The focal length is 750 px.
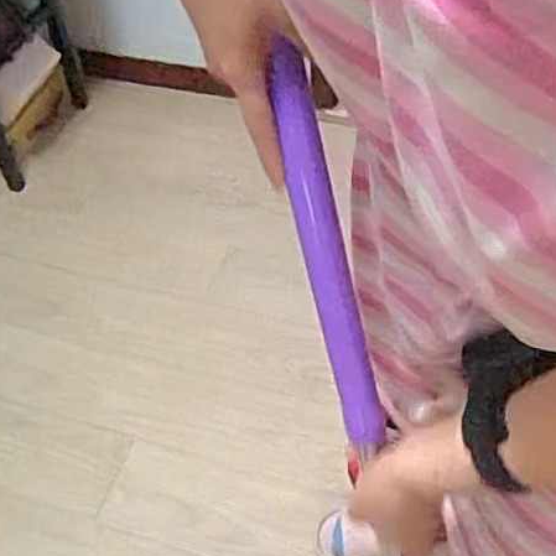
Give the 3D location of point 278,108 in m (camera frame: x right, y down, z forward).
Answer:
(0.000, -0.107, 0.477)

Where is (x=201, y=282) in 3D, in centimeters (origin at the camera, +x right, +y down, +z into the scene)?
(-17.5, 1.3, 169.2)

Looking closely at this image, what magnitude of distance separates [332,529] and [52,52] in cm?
131.8

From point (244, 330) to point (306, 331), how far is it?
14.4cm

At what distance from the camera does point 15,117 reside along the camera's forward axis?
1.822 meters

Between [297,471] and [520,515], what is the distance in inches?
32.14

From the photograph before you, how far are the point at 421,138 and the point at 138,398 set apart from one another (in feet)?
4.356

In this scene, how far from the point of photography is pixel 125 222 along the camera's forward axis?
181.1 centimetres

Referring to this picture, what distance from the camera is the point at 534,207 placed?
228mm

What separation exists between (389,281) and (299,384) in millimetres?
951

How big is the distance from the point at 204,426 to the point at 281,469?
7.39 inches

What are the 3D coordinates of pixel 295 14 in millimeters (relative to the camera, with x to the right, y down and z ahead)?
(8, -124, 354)

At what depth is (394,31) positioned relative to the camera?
0.267m

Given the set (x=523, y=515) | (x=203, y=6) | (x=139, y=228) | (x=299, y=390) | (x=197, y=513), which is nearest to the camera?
(x=203, y=6)

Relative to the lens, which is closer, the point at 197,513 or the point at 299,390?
the point at 197,513

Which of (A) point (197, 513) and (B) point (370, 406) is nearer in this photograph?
(B) point (370, 406)

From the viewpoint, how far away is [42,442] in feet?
4.830

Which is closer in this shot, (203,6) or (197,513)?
(203,6)

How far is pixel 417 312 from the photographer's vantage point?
0.508 m

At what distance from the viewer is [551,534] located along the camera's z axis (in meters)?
0.510

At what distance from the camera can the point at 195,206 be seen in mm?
1786

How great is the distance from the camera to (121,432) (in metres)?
1.455

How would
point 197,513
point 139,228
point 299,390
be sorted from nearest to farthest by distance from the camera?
point 197,513
point 299,390
point 139,228
